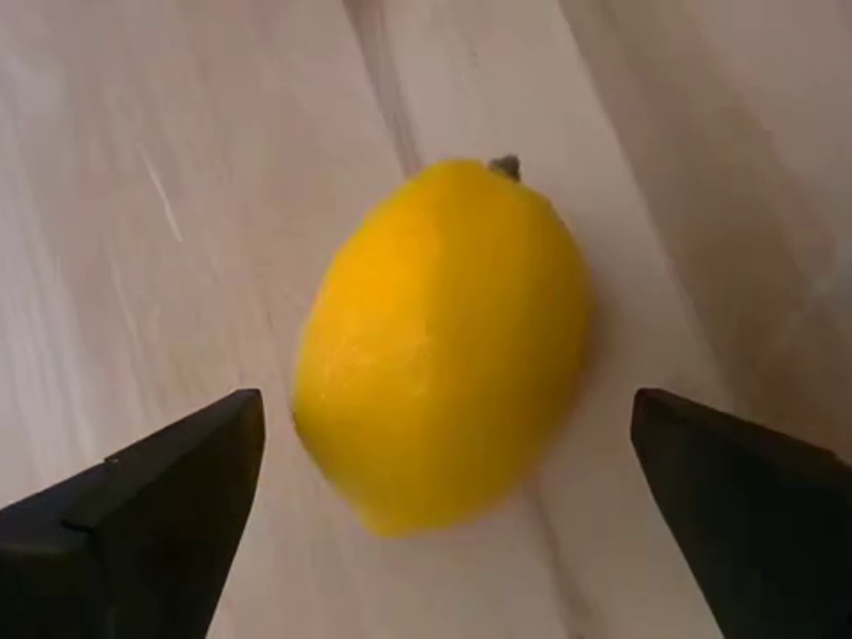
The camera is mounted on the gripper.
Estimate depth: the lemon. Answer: The depth is 8.6cm.
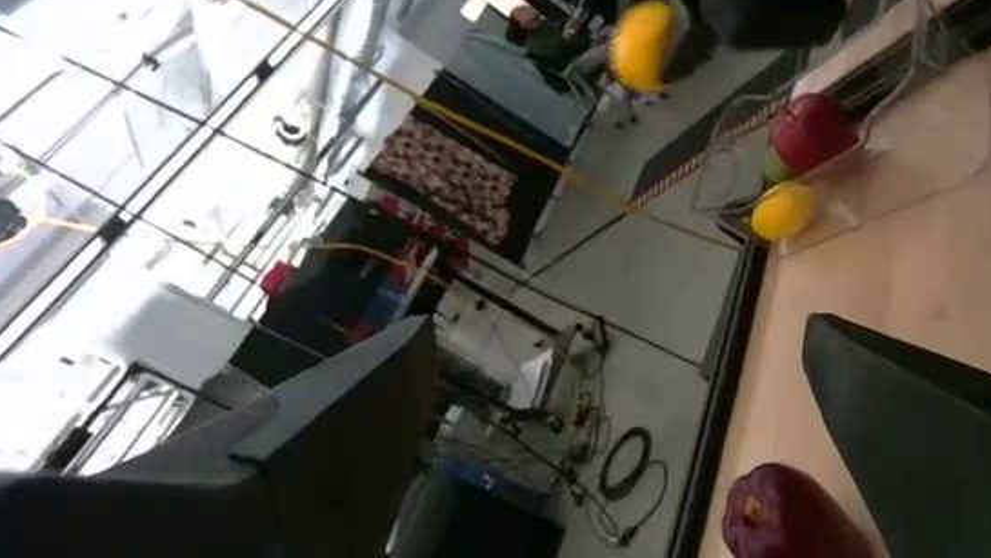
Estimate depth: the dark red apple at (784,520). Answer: The depth is 33.5cm.
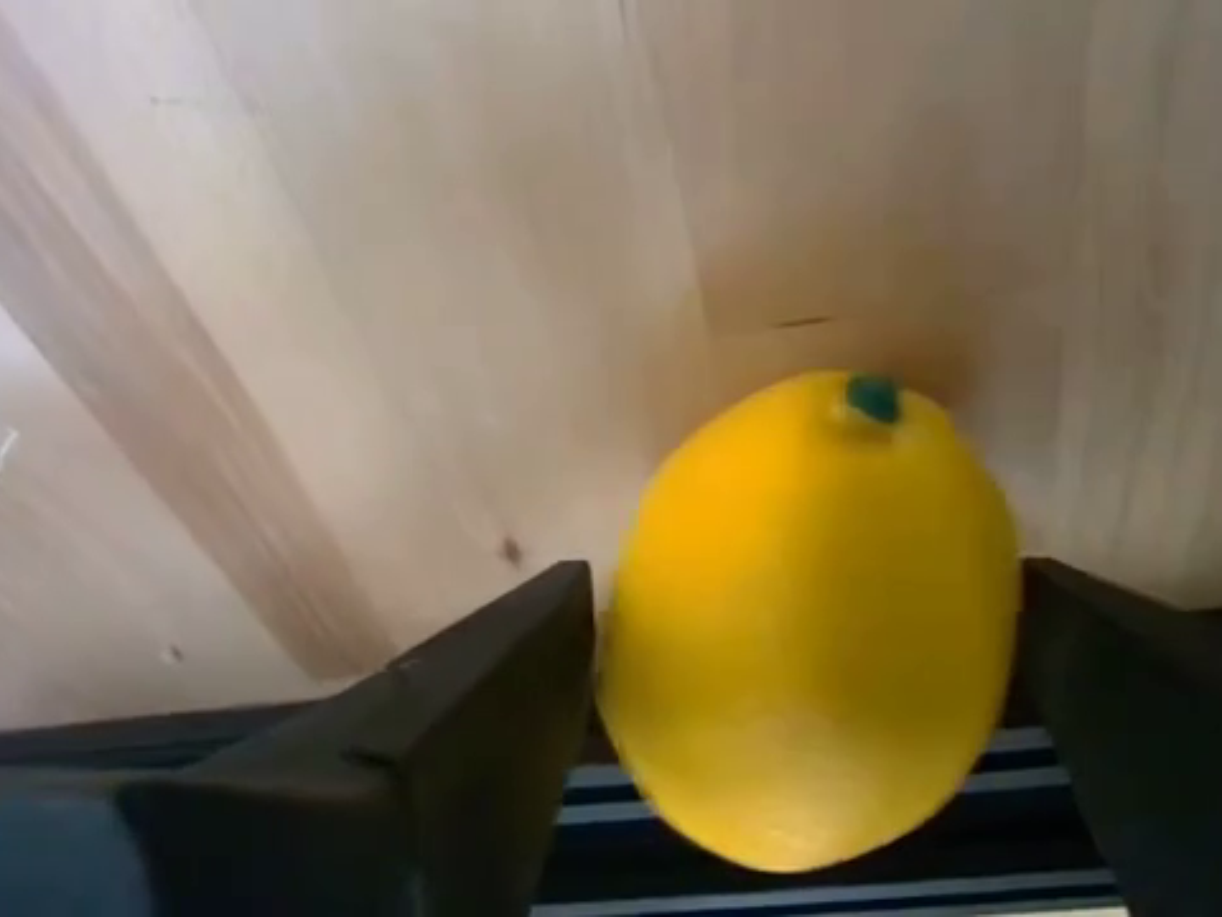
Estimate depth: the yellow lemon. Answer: The depth is 8.7cm.
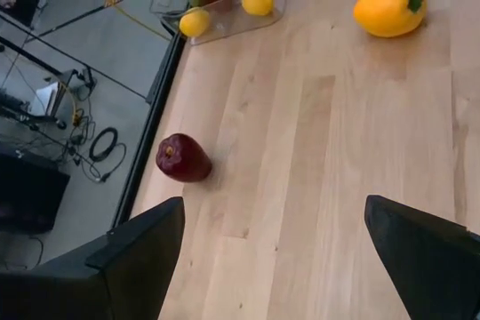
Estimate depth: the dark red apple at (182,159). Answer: The depth is 41.3cm.
